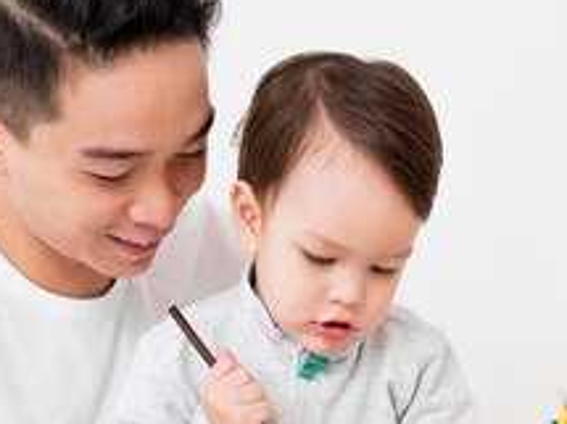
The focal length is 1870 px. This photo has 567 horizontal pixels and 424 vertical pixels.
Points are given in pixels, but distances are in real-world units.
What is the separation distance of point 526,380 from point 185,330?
88 centimetres

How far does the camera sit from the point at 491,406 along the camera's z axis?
2167 millimetres

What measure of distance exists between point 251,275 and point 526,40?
847mm

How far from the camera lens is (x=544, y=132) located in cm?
220

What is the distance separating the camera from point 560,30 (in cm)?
222

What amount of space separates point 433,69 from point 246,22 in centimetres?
23

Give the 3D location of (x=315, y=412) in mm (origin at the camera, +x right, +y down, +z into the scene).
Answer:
(23, 150, 1398)

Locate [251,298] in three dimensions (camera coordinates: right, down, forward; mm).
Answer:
(-24, 66, 1421)

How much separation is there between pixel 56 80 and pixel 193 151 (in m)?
0.12

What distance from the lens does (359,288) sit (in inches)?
53.2

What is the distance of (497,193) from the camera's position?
85.7 inches

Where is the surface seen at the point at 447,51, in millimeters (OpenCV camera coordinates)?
(189, -187, 2168)

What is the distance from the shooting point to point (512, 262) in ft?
7.15

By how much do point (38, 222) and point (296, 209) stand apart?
21 centimetres

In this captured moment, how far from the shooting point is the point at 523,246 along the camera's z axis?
7.16 feet

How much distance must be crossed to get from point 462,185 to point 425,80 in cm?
13

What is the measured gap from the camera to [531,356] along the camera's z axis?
2184mm

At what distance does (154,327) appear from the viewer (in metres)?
1.49
